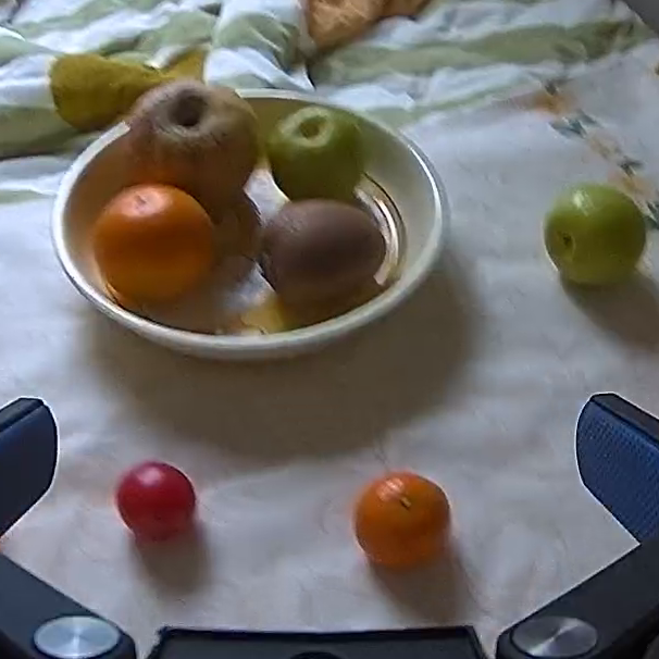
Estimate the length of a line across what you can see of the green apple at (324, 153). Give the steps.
True span ≈ 5.3 cm
Edge pixels: (264, 153), (365, 153)
Apparent span = 365 - 264 = 101 px
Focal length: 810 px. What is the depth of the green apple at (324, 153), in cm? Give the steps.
Distance from the camera = focal length · true span / apparent span = 810 · 5.3 / 101 = 42.5 cm
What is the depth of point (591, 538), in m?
0.302
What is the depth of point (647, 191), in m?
0.472
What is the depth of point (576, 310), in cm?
39.8
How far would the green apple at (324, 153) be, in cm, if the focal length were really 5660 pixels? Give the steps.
Distance from the camera = focal length · true span / apparent span = 5660 · 5.3 / 101 = 297.0 cm
